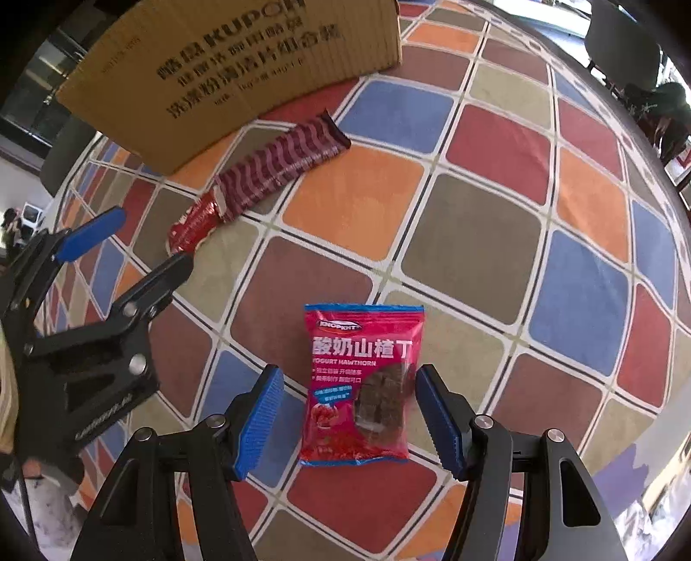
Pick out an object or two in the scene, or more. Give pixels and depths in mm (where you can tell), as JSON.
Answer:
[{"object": "box", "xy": [242, 74]}, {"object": "checked tablecloth", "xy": [474, 232], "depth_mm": 126}, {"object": "red yogurt-hawthorn pouch", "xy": [360, 384], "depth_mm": 111}, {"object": "red bar", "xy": [193, 221], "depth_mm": 144}]

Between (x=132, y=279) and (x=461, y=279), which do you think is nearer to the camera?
(x=461, y=279)

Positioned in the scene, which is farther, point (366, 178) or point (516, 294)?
point (366, 178)

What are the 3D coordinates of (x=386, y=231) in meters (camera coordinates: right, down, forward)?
(0.019, -0.034, 0.136)

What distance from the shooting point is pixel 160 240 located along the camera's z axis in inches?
6.85

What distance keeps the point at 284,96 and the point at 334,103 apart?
0.134ft

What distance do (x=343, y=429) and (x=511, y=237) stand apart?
0.129 m

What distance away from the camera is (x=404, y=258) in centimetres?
13.2

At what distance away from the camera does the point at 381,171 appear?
142 millimetres

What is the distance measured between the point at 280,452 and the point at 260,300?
0.290 feet

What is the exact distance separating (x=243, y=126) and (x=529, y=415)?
0.279 metres

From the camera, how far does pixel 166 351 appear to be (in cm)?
15.7

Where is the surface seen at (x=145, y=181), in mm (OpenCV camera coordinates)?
(-214, -122, 198)

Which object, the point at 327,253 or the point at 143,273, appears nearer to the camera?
the point at 327,253

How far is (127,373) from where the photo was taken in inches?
2.73

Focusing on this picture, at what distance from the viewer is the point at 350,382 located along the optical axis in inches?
4.39

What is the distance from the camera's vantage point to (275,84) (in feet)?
0.470

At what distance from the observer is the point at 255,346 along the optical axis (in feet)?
0.465
